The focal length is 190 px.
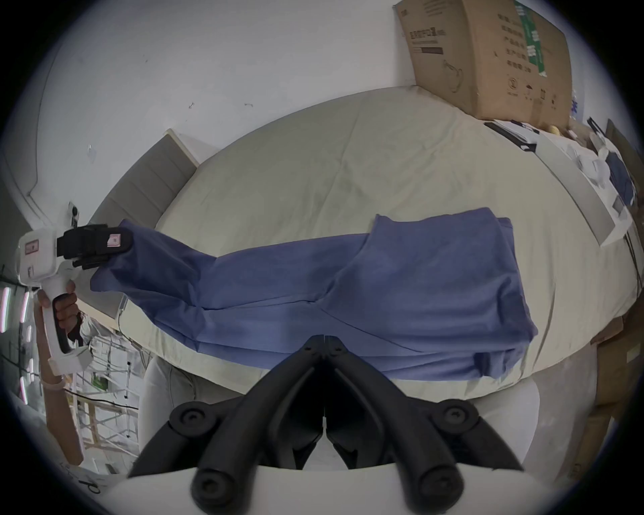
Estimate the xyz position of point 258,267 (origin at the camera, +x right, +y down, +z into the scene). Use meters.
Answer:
(-0.094, 0.014, 0.272)

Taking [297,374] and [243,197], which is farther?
[243,197]

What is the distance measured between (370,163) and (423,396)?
377 millimetres

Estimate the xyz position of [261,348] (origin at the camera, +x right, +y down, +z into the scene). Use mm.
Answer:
(-74, 111, 211)

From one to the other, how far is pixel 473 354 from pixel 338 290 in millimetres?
160

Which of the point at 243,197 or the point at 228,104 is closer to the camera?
the point at 243,197

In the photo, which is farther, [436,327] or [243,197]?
[243,197]

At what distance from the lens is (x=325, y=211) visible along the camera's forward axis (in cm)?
30.3

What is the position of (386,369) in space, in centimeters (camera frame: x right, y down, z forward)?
(6.1, 10.5, 15.3)

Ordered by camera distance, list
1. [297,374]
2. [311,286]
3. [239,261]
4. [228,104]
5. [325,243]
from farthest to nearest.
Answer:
[228,104] → [239,261] → [325,243] → [311,286] → [297,374]

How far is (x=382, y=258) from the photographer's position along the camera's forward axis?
21.2cm

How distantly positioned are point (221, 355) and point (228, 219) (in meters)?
0.305

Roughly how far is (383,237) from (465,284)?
0.112 meters

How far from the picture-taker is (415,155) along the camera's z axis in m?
0.309

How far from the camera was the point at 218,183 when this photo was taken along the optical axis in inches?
23.59

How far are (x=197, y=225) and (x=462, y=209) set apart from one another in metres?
0.618

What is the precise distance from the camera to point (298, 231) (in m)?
0.302

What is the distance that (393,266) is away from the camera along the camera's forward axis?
203 millimetres

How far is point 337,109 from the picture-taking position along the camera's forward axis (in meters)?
0.626

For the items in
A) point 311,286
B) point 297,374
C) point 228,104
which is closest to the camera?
point 297,374

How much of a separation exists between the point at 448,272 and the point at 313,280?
15.6cm

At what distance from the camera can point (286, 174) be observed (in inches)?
16.70

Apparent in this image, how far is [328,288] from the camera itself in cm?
21.9
